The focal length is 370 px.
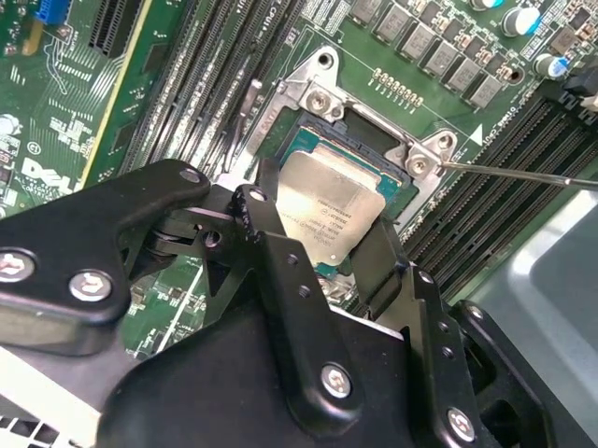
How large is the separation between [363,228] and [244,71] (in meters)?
0.074

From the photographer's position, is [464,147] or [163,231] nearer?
[163,231]

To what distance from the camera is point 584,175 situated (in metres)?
0.152

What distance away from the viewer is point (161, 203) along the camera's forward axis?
0.292 feet

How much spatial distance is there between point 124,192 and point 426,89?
110 millimetres

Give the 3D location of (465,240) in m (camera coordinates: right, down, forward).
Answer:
(0.075, 0.008, 0.165)

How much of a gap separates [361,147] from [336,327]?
88mm

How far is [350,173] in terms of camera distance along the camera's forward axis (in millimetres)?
140

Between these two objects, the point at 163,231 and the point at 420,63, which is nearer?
the point at 163,231

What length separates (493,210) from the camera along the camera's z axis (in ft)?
0.526

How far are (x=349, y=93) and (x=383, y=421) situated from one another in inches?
4.34

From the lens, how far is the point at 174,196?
94 millimetres

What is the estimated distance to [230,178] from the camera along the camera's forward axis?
0.423ft

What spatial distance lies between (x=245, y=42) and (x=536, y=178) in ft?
0.337

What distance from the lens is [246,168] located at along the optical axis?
0.150m

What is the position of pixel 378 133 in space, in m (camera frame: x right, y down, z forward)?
(0.032, -0.035, 0.143)

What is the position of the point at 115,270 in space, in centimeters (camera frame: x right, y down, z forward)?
(-3.2, 0.9, 6.5)

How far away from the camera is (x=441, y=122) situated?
0.465ft

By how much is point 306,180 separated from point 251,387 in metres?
0.088

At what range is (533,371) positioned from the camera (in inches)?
3.82

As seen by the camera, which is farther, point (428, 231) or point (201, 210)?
point (428, 231)
